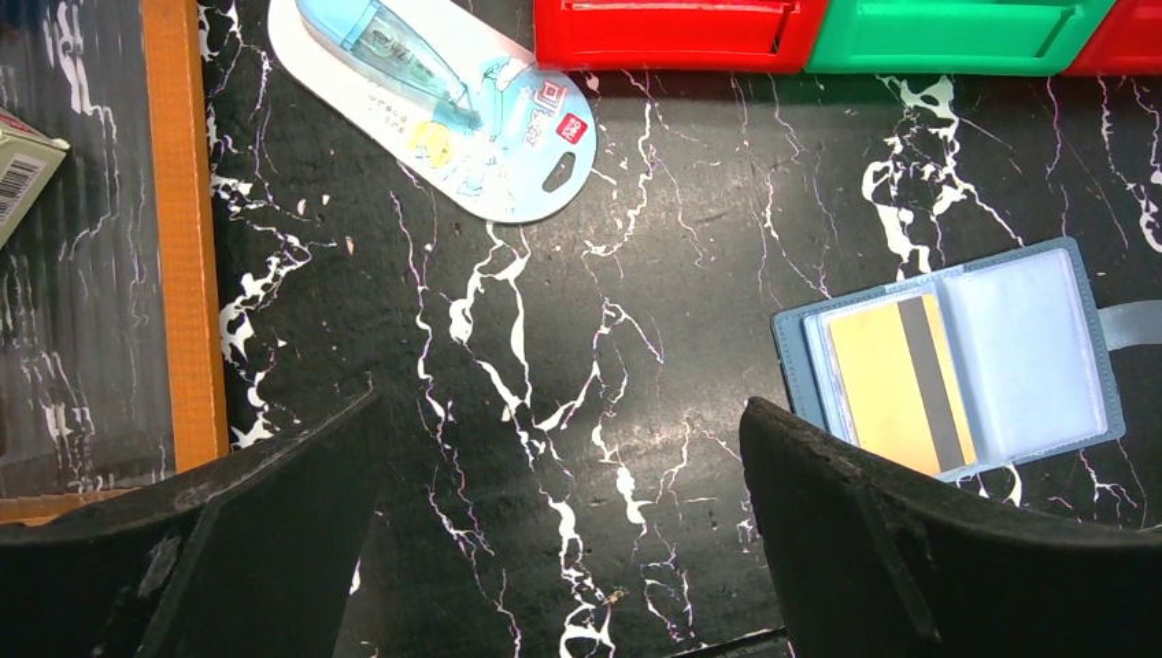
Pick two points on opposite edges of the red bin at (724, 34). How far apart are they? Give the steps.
Physical size ≈ 11.9 cm
Edges: (535, 36), (816, 36)
Size in the image = 816 − 535 = 281 px
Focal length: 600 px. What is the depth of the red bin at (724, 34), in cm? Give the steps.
Distance = focal length × physical size / size in the image = 600 × 11.9 / 281 = 25.4 cm
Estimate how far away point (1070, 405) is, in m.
0.288
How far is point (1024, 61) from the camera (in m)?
0.263
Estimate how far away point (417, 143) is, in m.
0.278
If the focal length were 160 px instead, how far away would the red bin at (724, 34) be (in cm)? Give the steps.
Distance = focal length × physical size / size in the image = 160 × 11.9 / 281 = 6.8 cm
